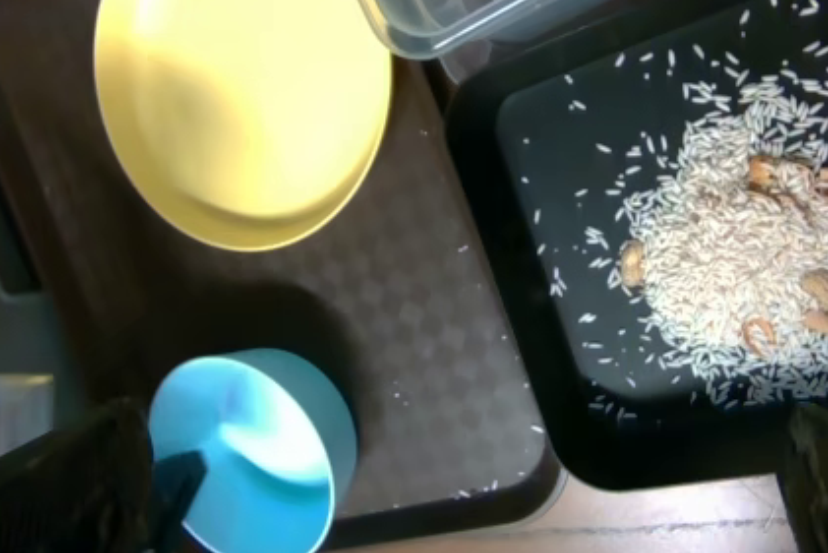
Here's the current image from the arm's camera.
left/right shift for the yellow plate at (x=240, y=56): Left: 11.7 cm.
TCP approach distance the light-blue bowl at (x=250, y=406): 21.9 cm.
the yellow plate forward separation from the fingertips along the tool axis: 27.5 cm.
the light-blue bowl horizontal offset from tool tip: Left: 12.1 cm.
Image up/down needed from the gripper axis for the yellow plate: Up.
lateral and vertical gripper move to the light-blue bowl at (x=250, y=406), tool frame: Left: 12.1 cm, down: 17.8 cm.
